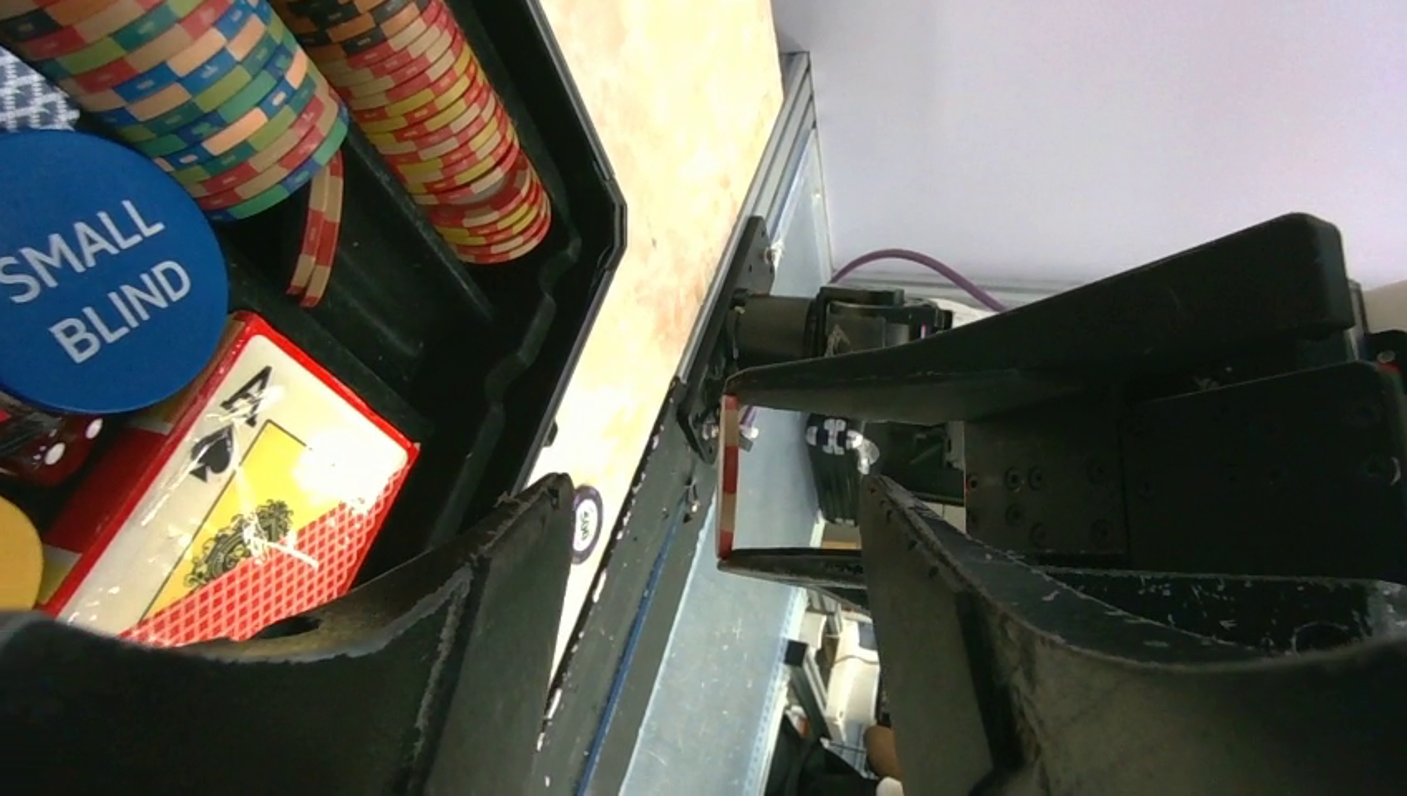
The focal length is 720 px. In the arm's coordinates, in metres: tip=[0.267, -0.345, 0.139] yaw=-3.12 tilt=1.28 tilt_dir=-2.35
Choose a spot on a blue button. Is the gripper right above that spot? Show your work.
Blue button: at (115, 286)
Spot straight below the gripper: (361, 448)
Error right in the picture: about -0.057 m
Error up in the picture: about 0.042 m
Picture right, in the arm's axes = (cos(yaw), sin(yaw)) = (cos(-3.12), sin(-3.12)) = (-1.000, -0.022)
Picture up, in the arm's axes = (-sin(yaw), cos(yaw)) = (0.022, -1.000)
Move = error right * picture right + error up * picture up = -0.057 * (-1.000, -0.022) + 0.042 * (0.022, -1.000) = (0.058, -0.041) m
Target = tip + move = (0.267, -0.345) + (0.058, -0.041) = (0.325, -0.386) m
Length of the move = sqrt(0.058^2 + (-0.041)^2) = 0.071 m
Lined up (within 0.02 m)? 0.071 >= 0.02, so no
